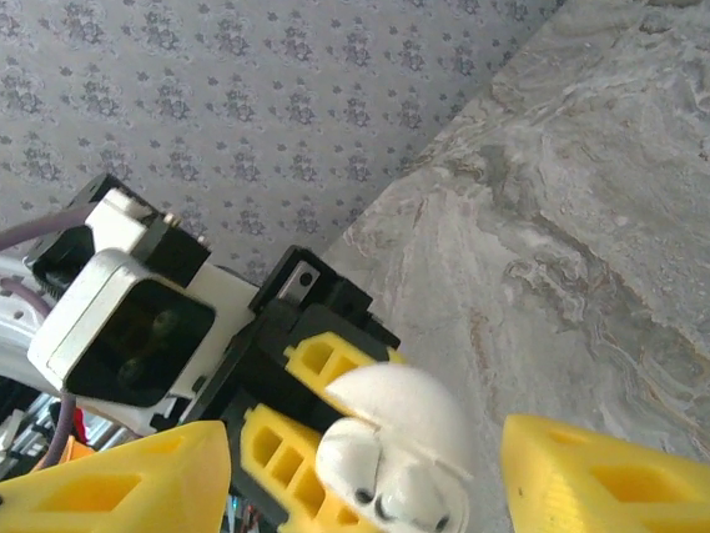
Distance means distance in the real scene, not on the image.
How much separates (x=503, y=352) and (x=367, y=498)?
32.1 cm

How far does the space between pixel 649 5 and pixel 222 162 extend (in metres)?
0.580

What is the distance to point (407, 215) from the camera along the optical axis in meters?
0.653

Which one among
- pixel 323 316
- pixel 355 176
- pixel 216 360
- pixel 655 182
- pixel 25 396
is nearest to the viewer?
pixel 323 316

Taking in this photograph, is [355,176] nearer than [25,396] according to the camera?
Yes

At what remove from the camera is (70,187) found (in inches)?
25.50

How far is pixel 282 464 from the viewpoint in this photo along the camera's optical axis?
0.158 meters

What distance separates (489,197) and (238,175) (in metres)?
0.363

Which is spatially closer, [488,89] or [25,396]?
[488,89]

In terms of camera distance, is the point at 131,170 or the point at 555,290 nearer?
the point at 555,290

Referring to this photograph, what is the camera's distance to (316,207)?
77.2 cm

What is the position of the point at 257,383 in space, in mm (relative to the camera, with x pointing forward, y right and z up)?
(186, -37, -44)

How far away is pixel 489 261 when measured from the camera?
0.500 m

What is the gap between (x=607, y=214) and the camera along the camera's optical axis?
1.425ft

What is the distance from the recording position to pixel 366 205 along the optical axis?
80.0cm

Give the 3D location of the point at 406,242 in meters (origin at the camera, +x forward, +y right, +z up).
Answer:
(0.619, 0.065, 0.030)

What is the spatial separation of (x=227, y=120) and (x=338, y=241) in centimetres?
23.4

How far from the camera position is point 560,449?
7.4 cm

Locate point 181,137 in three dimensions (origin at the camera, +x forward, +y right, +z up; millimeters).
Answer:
(665, -238, 177)

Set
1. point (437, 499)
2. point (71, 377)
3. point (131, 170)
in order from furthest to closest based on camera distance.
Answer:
point (131, 170)
point (71, 377)
point (437, 499)

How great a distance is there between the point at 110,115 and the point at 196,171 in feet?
0.419

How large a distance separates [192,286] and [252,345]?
3.2 centimetres

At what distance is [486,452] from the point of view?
1.252 ft
